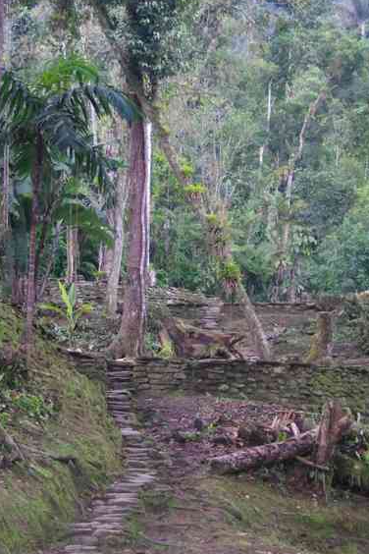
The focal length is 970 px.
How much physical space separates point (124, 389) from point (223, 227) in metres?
4.43

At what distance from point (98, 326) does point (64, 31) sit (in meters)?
5.94

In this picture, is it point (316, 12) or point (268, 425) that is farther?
point (316, 12)

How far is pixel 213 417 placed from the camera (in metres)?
12.4

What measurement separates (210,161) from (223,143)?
225 centimetres

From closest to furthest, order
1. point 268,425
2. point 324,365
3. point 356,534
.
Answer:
point 356,534 → point 268,425 → point 324,365

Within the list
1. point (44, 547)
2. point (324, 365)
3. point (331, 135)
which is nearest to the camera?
point (44, 547)

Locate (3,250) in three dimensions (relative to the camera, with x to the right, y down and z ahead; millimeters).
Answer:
(-2517, -356, 13534)

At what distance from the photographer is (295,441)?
33.8ft

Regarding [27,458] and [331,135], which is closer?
[27,458]

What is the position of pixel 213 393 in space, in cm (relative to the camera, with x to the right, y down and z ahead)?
(46, 184, 1520)

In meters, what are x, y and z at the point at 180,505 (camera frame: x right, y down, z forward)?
(-0.04, 2.06, 8.62)

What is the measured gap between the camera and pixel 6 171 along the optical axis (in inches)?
471

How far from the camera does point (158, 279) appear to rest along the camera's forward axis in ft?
97.4

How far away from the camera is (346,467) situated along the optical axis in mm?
10186

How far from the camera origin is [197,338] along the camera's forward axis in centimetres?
1771

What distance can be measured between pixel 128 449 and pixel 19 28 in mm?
12775

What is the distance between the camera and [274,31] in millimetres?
38354

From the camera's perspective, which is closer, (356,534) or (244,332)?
(356,534)

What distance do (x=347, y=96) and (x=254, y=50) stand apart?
16.9 ft

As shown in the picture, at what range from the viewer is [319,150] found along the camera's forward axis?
126 feet

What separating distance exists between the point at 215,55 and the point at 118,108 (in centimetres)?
1833

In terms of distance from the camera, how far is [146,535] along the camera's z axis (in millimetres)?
7562
